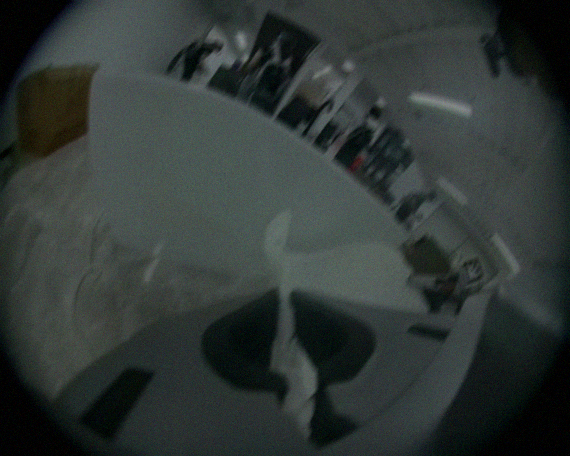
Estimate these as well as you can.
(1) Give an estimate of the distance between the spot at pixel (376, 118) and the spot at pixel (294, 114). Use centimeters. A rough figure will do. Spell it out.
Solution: one hundred eighty-one centimetres
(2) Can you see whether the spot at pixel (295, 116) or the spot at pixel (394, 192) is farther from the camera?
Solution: the spot at pixel (394, 192)
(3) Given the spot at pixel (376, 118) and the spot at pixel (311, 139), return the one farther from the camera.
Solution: the spot at pixel (311, 139)
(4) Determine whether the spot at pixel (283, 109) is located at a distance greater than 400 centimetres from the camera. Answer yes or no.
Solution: no
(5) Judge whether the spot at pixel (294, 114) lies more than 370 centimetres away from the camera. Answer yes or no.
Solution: no
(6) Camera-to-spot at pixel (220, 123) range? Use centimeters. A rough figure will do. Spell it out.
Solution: twenty-six centimetres
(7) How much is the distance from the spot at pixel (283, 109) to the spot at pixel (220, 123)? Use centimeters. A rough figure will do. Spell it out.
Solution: three hundred twenty-five centimetres
